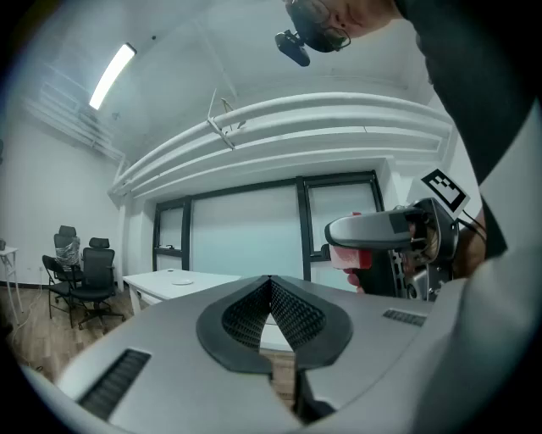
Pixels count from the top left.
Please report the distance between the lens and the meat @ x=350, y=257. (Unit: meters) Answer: 0.122
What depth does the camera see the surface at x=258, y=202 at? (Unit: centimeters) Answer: 161.1
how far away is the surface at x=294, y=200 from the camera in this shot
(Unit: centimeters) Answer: 150.5
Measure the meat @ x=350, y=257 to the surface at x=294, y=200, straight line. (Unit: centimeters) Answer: 141.5
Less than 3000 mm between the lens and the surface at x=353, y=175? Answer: Yes.
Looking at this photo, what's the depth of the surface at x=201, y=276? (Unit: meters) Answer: 1.062
